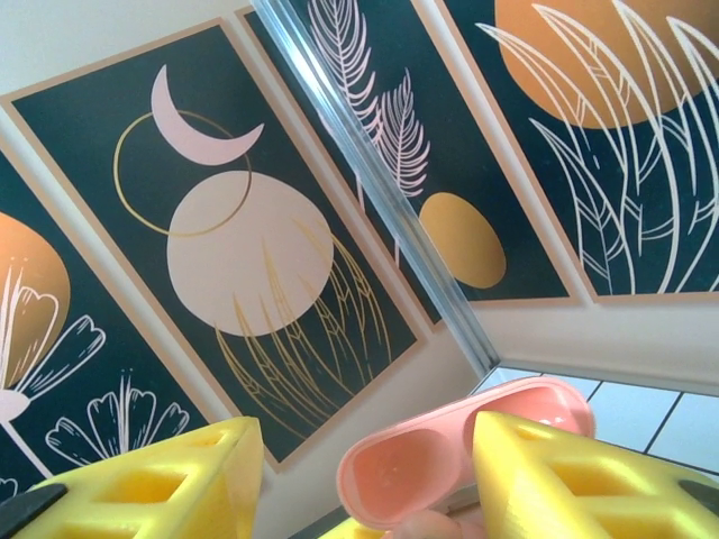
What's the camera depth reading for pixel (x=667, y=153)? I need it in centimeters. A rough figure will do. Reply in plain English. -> I'd estimate 41 centimetres.
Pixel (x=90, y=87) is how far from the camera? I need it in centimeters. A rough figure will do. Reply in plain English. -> Close to 60 centimetres.
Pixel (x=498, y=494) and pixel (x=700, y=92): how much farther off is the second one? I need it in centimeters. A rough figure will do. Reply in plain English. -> Around 29 centimetres, I think.
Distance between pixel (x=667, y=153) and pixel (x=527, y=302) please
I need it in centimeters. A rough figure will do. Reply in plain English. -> Straight line: 31 centimetres.
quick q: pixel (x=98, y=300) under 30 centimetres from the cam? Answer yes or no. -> No.
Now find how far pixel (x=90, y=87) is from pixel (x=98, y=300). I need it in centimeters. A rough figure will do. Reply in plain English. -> It's about 29 centimetres.
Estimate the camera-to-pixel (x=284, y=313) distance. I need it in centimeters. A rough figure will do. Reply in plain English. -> About 69 centimetres.
